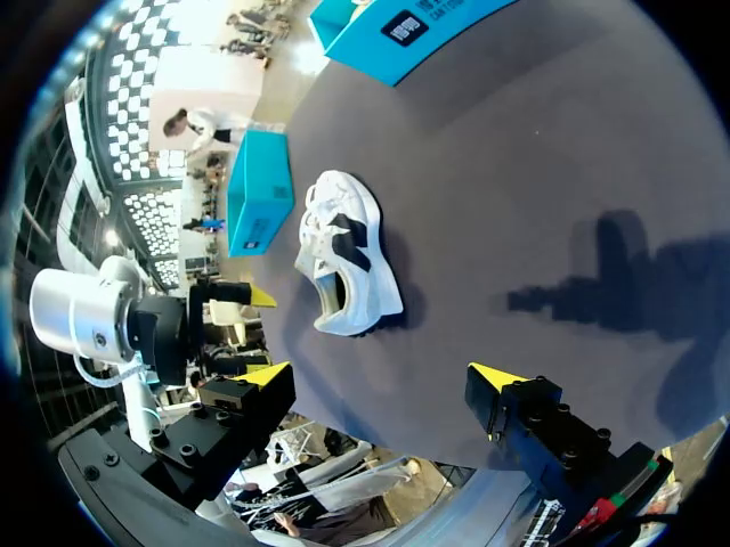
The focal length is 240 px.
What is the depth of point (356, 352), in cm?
46.3
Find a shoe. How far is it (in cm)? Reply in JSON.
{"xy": [340, 256], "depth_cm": 32.3}
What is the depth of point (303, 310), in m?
0.622
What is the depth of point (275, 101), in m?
2.928
